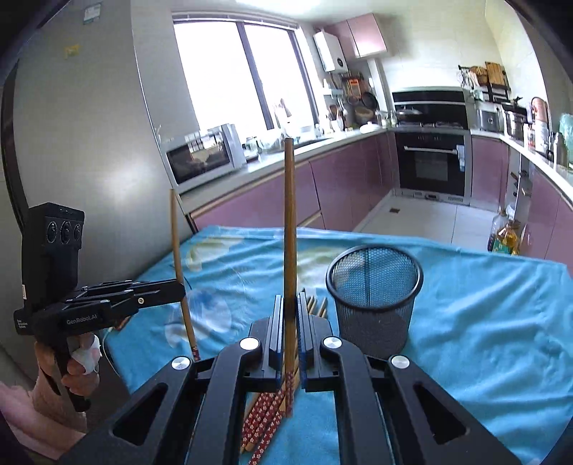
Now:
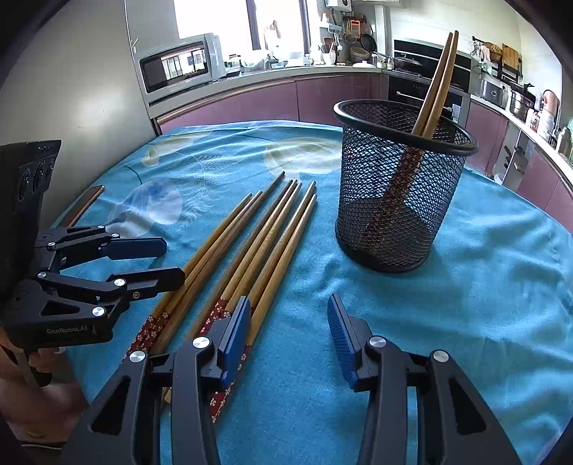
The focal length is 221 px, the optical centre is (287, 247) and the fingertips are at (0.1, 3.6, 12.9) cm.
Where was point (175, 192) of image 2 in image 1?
[223, 303]
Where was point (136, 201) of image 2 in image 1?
[191, 307]
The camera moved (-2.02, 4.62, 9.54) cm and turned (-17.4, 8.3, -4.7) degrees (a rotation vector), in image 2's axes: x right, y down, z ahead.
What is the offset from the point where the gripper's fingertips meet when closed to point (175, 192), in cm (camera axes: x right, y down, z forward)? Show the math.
Match in image 1: (223, 303)
Lens distortion: too large to triangulate
Depth by eye ≈ 24.3 cm
Right of the camera ≈ -14.0 cm
Down from the camera ≈ -6.9 cm
Offset = (right, down, depth) - fingertips = (-14.0, -6.9, 24.3) - (0.1, 3.6, 12.9) = (-14.1, -10.5, 11.4) cm
Between the fingers? no
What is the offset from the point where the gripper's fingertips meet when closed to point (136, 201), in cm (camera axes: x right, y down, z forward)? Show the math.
Match in image 1: (191, 307)
Lens distortion: too large to triangulate
Depth by eye ≈ 24.7 cm
Right of the camera ≈ -20.8 cm
Down from the camera ≈ -6.3 cm
Offset = (right, down, depth) - fingertips = (-20.8, -6.3, 24.7) - (0.1, 3.6, 12.9) = (-20.9, -9.9, 11.8) cm
Between the fingers? no
